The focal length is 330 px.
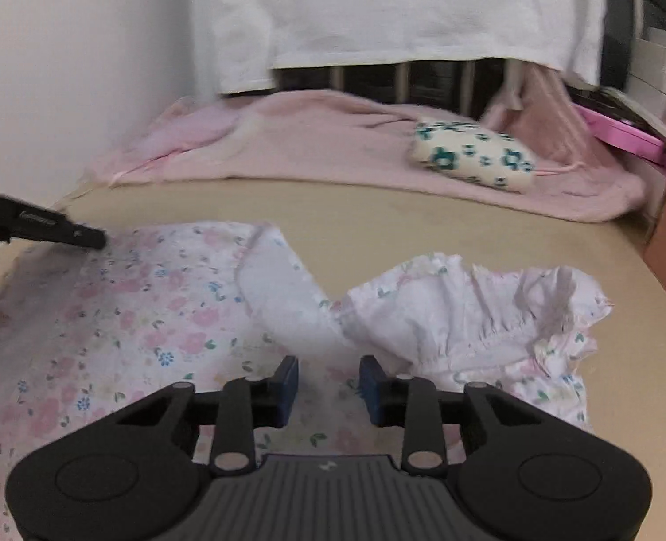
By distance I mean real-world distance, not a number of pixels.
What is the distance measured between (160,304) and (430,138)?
319 millimetres

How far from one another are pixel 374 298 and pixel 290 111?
0.503 metres

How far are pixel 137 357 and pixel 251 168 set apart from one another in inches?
11.26

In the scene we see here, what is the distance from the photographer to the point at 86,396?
146 millimetres

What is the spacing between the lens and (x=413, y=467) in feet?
0.180

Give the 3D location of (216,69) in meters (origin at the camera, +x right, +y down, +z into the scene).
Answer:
(-0.227, -0.401, 0.543)

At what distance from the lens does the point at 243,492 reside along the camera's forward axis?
4.7 centimetres

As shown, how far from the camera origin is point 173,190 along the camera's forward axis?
1.258 ft

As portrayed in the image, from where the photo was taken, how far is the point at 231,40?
19.76 inches

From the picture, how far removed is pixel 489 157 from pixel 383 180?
0.128 meters

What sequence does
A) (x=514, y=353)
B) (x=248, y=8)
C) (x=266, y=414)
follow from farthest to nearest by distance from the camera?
1. (x=248, y=8)
2. (x=514, y=353)
3. (x=266, y=414)

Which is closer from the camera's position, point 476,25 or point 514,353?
point 514,353

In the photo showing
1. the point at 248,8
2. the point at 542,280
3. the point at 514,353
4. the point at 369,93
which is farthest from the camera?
the point at 369,93

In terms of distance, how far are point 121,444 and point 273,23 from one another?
663 mm

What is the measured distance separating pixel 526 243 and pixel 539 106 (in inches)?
13.09

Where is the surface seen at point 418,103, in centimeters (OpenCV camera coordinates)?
(17.5, -34.2, 60.3)

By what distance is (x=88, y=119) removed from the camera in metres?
0.437

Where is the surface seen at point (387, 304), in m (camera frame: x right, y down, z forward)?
(0.031, 0.019, 0.183)

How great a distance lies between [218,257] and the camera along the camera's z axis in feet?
0.807

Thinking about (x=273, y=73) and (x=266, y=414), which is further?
(x=273, y=73)

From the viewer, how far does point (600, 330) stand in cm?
18.7

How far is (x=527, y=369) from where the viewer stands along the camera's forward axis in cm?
14.0

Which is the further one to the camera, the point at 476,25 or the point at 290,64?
the point at 290,64
